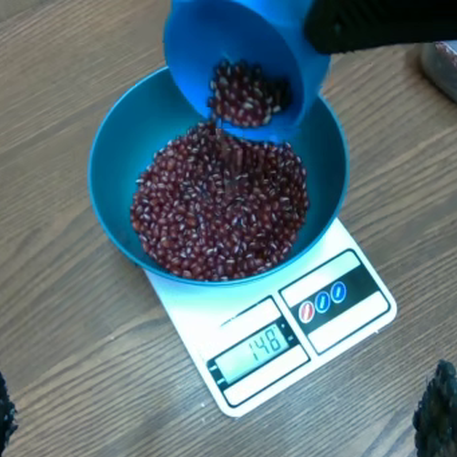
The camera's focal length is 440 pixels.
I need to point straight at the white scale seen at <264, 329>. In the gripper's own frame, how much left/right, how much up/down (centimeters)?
Right 3.1 cm / down 12.7 cm
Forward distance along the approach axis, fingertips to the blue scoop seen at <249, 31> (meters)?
0.168 m
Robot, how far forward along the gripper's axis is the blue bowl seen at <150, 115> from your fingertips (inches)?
10.3 in
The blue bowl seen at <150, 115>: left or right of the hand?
Left
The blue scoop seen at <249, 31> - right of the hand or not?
Yes
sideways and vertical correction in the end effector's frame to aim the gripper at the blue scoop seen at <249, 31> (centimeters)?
Right 1.4 cm / up 7.1 cm
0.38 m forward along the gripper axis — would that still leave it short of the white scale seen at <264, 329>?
No
